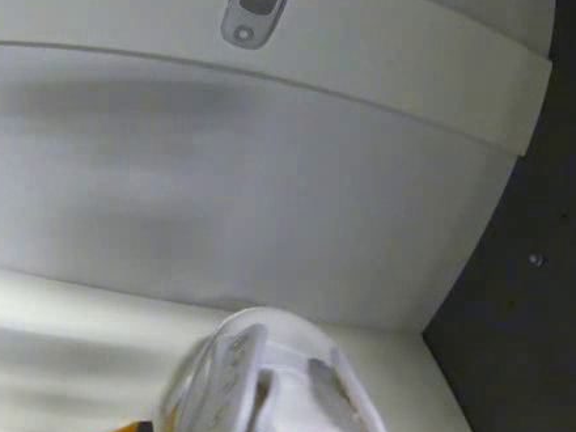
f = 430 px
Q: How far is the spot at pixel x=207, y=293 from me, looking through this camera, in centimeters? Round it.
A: About 24 cm
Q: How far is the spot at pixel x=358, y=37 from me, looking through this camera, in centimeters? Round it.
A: About 19 cm
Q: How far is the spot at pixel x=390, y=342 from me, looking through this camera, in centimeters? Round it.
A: About 27 cm
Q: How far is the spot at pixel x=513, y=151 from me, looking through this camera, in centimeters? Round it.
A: About 23 cm
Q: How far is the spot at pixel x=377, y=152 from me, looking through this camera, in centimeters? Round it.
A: About 22 cm
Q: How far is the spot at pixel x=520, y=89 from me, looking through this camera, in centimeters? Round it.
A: About 21 cm
